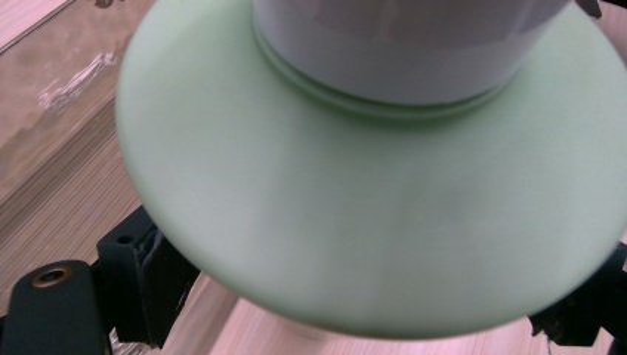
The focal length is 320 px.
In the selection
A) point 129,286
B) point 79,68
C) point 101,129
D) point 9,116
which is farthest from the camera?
point 101,129

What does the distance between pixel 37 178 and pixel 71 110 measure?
0.056 meters

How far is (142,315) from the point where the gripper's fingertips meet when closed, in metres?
0.068

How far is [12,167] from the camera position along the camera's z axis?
22.4 cm

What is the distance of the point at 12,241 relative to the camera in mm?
213

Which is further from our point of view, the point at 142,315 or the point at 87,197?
the point at 87,197

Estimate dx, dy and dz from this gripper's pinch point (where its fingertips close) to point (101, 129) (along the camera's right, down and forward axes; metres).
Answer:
(-0.180, -0.046, 0.143)

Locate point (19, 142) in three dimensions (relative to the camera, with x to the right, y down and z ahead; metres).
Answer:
(-0.204, -0.024, 0.221)

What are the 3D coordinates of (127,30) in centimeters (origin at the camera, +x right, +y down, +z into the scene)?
(-15.1, -12.0, 25.8)

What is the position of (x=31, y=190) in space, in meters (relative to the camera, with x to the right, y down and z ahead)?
(-0.204, 0.009, 0.230)

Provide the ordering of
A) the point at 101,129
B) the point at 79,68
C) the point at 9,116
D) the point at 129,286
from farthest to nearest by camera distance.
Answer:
the point at 101,129 > the point at 79,68 > the point at 9,116 > the point at 129,286

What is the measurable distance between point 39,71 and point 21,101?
0.023m

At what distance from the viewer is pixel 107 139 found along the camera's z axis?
0.252 metres

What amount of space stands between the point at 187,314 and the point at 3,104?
6.94 inches

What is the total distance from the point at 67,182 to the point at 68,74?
0.258 feet

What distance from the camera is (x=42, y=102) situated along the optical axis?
0.223 metres

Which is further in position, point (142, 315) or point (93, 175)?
point (93, 175)

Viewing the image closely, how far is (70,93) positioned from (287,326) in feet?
0.755

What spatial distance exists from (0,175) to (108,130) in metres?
0.072

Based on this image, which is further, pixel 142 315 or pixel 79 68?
pixel 79 68

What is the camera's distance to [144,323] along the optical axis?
0.223 feet

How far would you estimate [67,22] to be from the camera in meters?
0.215

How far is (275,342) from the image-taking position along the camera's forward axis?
19.3cm

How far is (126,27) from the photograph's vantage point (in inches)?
10.10

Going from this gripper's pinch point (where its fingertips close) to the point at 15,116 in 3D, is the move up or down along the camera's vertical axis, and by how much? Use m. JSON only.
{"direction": "up", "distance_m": 0.048}

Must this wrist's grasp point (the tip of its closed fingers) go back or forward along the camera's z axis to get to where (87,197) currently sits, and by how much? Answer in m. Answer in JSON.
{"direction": "forward", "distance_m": 0.116}

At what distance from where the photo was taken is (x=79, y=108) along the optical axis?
0.250 m
